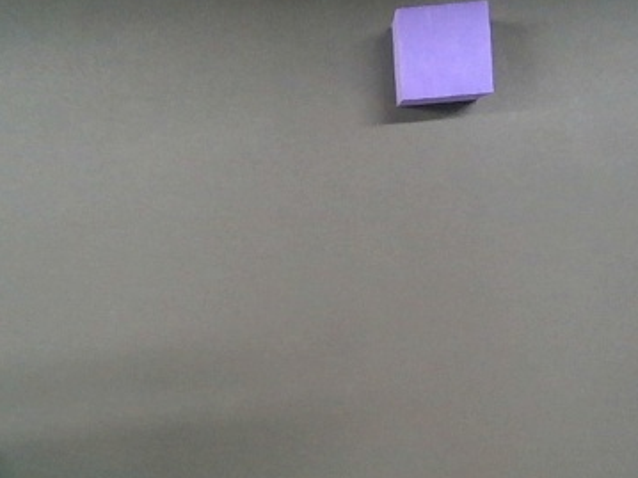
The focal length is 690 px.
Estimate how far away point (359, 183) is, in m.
0.527
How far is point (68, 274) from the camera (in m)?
0.545
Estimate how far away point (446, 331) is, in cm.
54.4
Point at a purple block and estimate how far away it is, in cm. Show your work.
Pixel: (441, 41)
Edges: (439, 5), (446, 102)
Size in pixels = √((446 − 439)² + (102 − 5)²) = 97 px
Real size ≈ 6.3 cm
Depth = focal length × real size ÷ size in pixels = 690 × 6.3 ÷ 97 = 44.8 cm
